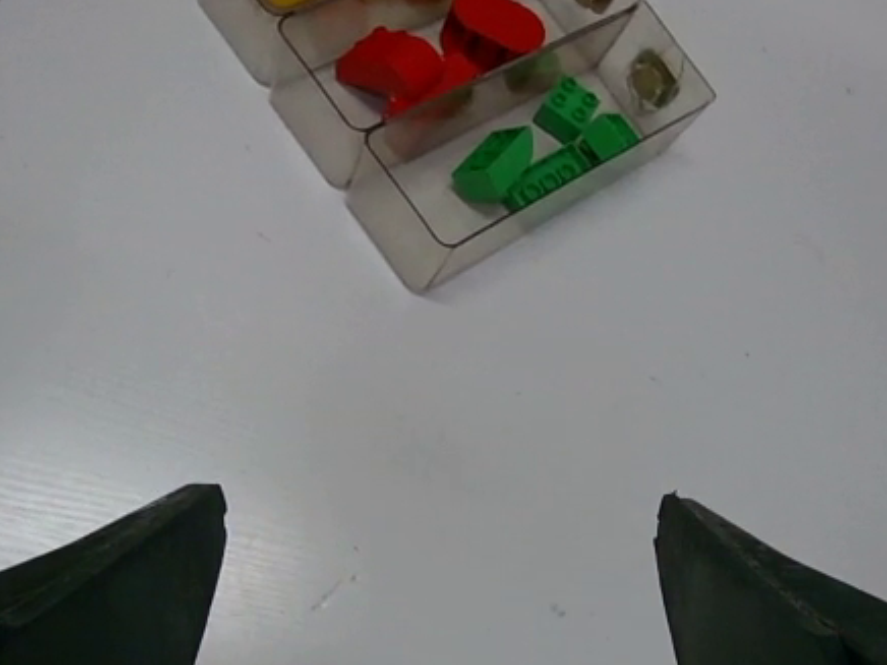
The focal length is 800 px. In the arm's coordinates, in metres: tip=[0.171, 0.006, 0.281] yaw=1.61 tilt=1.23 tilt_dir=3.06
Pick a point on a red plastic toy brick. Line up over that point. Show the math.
Red plastic toy brick: at (489, 29)
Going straight down, the gripper lands at: (280, 617)
Error right in the picture ~ 0.094 m
Error up in the picture ~ 0.360 m
Picture right, in the arm's axes = (cos(yaw), sin(yaw)) = (cos(1.61), sin(1.61)) = (-0.039, 0.999)
Picture up, in the arm's axes = (-sin(yaw), cos(yaw)) = (-0.999, -0.039)
Move = error right * picture right + error up * picture up = 0.094 * (-0.039, 0.999) + 0.360 * (-0.999, -0.039) = (-0.363, 0.080) m
New position = tip + move = (0.171, 0.006) + (-0.363, 0.080) = (-0.192, 0.086) m
Length of the move = sqrt((-0.363)**2 + 0.080**2) = 0.372 m
Lined up already (within 0.02 m)? 0.372 >= 0.02, so no
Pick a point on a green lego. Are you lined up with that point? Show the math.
Green lego: at (570, 106)
Going straight down, the gripper lands at: (280, 617)
Error right in the picture ~ 0.155 m
Error up in the picture ~ 0.328 m
Picture right, in the arm's axes = (cos(yaw), sin(yaw)) = (cos(1.61), sin(1.61)) = (-0.039, 0.999)
Picture up, in the arm's axes = (-sin(yaw), cos(yaw)) = (-0.999, -0.039)
Move = error right * picture right + error up * picture up = 0.155 * (-0.039, 0.999) + 0.328 * (-0.999, -0.039) = (-0.334, 0.142) m
New position = tip + move = (0.171, 0.006) + (-0.334, 0.142) = (-0.163, 0.148) m
Length of the move = sqrt((-0.334)**2 + 0.142**2) = 0.363 m
Lined up (within 0.02 m)? 0.363 >= 0.02, so no
